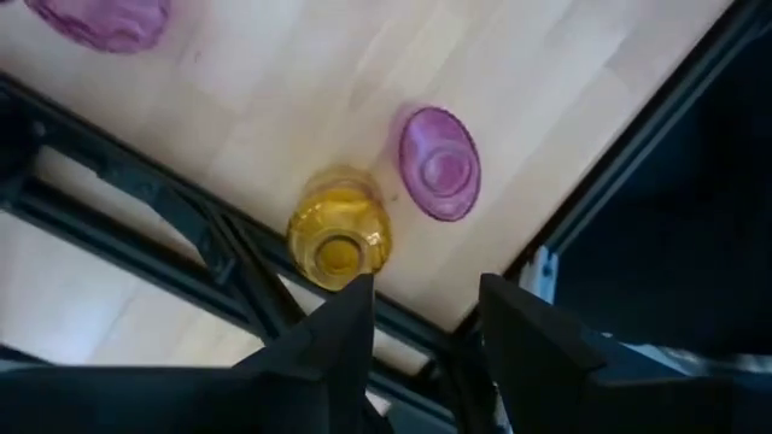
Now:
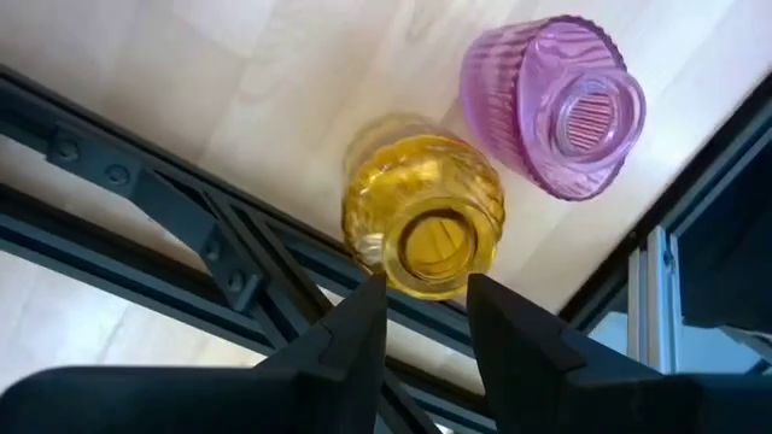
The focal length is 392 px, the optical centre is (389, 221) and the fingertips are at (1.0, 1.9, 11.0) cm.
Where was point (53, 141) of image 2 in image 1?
[105, 165]
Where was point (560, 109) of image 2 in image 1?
[428, 166]
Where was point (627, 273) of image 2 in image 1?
[519, 280]
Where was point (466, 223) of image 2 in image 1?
[356, 244]
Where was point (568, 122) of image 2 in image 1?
[433, 174]
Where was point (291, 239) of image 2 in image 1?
[262, 240]
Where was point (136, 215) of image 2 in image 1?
[153, 217]
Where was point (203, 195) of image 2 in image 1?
[201, 206]
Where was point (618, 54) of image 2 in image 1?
[463, 135]
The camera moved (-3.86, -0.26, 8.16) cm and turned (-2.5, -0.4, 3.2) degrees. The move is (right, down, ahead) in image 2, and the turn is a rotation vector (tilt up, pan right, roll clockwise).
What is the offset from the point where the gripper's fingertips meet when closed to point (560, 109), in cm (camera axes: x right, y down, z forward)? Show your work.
Match in image 1: (428, 166)
Lens distortion: small
Corrected for the turn = (428, 166) rotated by (2.5, 0.4, -3.2) degrees = (427, 146)
Parallax in x = 427 − 560 = -133 px
Pixels from centre = 427 − 389 = 38 px
Depth = (focal length × move right − pixels from centre × move ahead) / parallax = (392 × (-3.86) − 38 × 8.16) / (-133) = (-1513.12 − 310.08) / (-133) = -1823.2 / (-133) = 13.7 cm
Right of the camera = (x − centre x) × depth / focal length = (560 − 389) × 13.7 / 392 = 6.0 cm
Down from the camera = (y − centre y) × depth / focal length = (109 − 221) × 13.7 / 392 = -3.9 cm
Offset = (right, down, depth) − fingertips = (6.0, -3.9, 13.7) − (1.0, 1.9, 11.0) = (5.0, -5.8, 2.7) cm
Between the fingers? no
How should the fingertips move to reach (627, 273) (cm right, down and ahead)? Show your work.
Match in image 1: (519, 280)
Lens distortion: small
Corrected for the turn = (519, 280) rotated by (2.5, 0.4, -3.2) degrees = (524, 255)
Parallax in x = 524 − 627 = -103 px
Pixels from centre = 524 − 389 = 135 px
Depth = (focal length × move right − pixels from centre × move ahead) / parallax = (392 × (-3.86) − 135 × 8.16) / (-103) = (-1513.12 − 1101.6) / (-103) = -2614.72 / (-103) = 25.4 cm
Right of the camera ≈ 15.7 cm
Down from the camera ≈ 3.4 cm
Offset = (right, down, depth) − fingertips = (15.7, 3.4, 25.4) − (1.0, 1.9, 11.0) = (14.7, 1.5, 14.4) cm
Between the fingers? no
